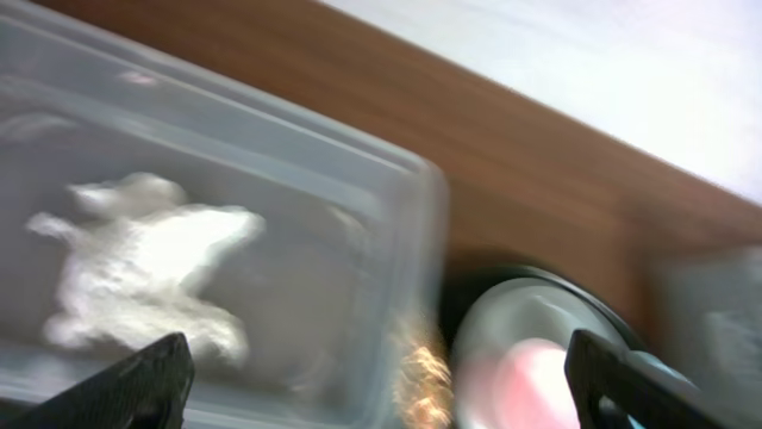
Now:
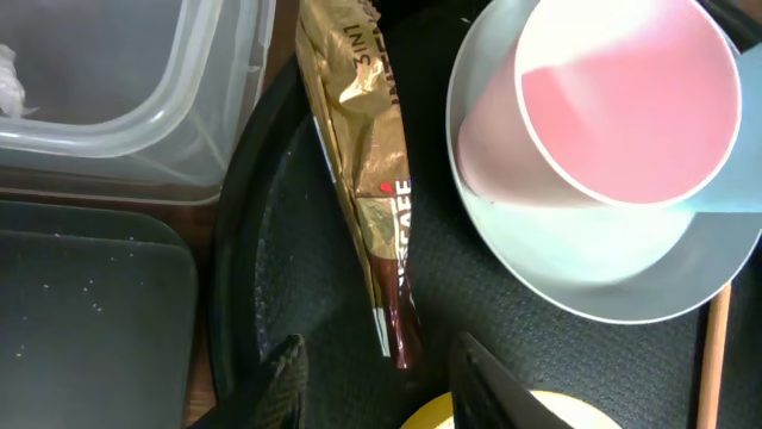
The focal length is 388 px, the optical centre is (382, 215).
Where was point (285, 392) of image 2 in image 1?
on the gripper
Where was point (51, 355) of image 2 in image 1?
out of view
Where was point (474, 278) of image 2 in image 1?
out of view
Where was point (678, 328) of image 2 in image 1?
out of view
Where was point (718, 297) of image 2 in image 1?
out of view
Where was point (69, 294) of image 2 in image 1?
out of view
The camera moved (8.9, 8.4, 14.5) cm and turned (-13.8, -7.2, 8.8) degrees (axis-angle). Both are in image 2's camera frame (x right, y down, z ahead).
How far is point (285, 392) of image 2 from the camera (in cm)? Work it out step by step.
Match in image 1: it moves with the camera, so can't triangulate
Depth ≈ 7.4 cm
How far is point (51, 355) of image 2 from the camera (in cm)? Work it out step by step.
Match in image 1: out of view, so can't triangulate
Depth ≈ 15.8 cm
